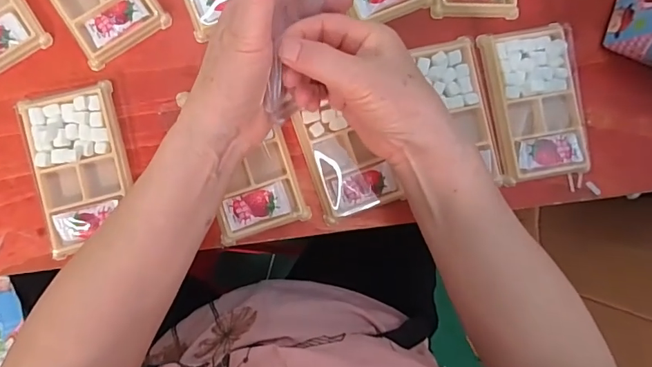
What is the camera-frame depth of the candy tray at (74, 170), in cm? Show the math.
Edge pixels: (29, 100), (67, 256)
Real span across the view ≈ 13.9 cm
Span in the image = √((67 - 29)² + (256 - 100)²) = 161 px
Focal length ≈ 450 px
Depth = focal length × real span / span in the image = 450 × 13.9 / 161 = 38.9 cm
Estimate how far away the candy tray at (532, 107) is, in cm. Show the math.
Edge pixels: (547, 25), (574, 191)
Real span across the view ≈ 15.3 cm
Span in the image = √((574 - 547)² + (191 - 25)²) = 168 px
Depth = focal length × real span / span in the image = 450 × 15.3 / 168 = 41.0 cm
